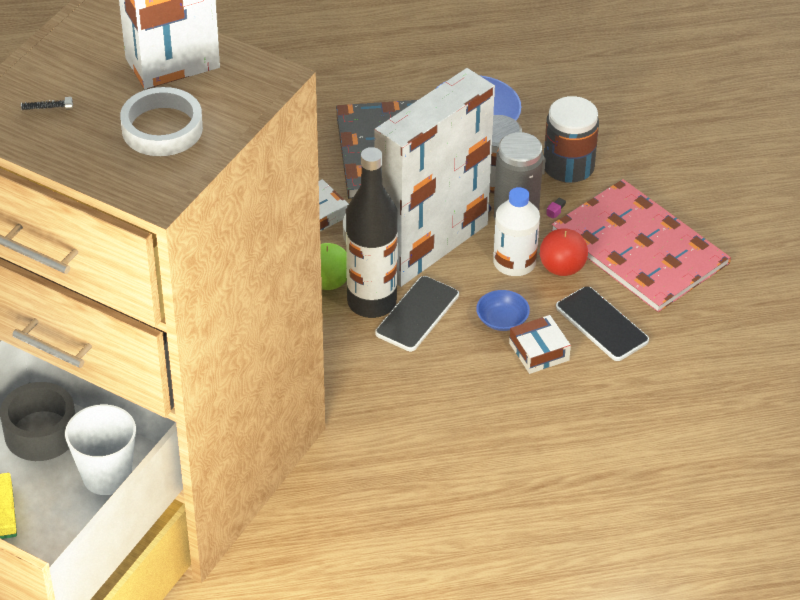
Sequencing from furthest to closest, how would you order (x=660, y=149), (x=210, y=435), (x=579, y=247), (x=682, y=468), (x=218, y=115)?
(x=660, y=149) → (x=579, y=247) → (x=682, y=468) → (x=210, y=435) → (x=218, y=115)

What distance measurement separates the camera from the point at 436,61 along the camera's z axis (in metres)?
3.647

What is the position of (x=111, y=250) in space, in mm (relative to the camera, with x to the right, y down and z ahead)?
(-334, -57, 2462)

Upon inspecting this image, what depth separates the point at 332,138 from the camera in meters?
3.509

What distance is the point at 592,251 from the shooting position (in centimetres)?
331.1

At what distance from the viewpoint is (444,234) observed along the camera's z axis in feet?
10.784

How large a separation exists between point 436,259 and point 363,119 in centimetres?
33.1

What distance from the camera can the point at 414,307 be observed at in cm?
323.4

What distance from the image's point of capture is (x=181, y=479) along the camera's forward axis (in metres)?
2.756

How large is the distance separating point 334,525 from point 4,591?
0.538 metres

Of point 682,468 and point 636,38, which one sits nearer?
point 682,468

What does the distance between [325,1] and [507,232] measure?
0.738 m

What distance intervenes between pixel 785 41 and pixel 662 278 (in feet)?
2.122

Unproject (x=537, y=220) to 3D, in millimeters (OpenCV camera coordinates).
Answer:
(209, -121, 3234)

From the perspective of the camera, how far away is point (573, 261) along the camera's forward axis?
3250 millimetres

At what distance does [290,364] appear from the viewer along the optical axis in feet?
9.417

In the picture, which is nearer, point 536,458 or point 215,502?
point 215,502
